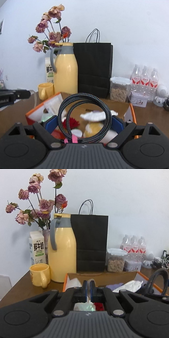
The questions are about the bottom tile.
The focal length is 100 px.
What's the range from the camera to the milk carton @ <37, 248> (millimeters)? about 496 millimeters
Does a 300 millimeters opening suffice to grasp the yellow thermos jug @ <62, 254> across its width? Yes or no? yes
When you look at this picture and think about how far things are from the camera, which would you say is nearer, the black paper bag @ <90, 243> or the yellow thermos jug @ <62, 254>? the yellow thermos jug
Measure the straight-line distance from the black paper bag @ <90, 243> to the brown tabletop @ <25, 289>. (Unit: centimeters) about 41.9 centimeters
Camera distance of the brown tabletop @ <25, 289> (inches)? about 14.7 inches
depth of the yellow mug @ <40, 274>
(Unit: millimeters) about 391 millimeters
